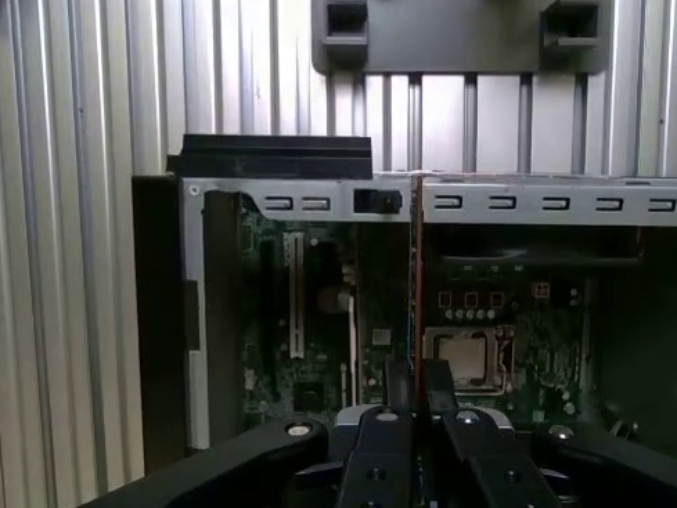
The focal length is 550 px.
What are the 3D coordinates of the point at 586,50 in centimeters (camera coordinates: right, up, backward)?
(17.1, 14.1, -36.1)

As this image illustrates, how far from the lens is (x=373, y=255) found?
386 millimetres

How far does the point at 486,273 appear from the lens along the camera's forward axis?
384 millimetres

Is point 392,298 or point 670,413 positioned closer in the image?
point 670,413

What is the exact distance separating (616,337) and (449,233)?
0.184 m

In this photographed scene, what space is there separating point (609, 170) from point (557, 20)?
11.1 cm

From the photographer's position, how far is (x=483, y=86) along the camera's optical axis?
372 millimetres

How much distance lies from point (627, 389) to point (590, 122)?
0.182m

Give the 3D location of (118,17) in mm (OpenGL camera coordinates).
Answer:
(-152, 164, -379)

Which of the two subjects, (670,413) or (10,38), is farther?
(10,38)

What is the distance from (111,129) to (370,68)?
0.188 metres

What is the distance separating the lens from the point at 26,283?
0.413 meters

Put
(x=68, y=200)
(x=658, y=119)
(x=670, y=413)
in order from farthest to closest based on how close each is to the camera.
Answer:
(x=68, y=200)
(x=658, y=119)
(x=670, y=413)

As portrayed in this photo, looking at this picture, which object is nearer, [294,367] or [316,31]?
[316,31]

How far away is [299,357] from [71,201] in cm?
19.9

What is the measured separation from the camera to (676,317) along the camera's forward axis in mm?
280

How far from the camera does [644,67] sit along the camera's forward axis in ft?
1.193

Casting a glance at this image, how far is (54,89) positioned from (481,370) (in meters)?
0.361

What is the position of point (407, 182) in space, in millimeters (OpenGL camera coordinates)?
(28, 29, -222)

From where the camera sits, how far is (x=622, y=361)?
0.344 meters

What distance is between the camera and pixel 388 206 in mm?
222

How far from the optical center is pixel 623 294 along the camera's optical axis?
341 mm

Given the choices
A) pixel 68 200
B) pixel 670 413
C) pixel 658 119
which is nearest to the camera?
pixel 670 413
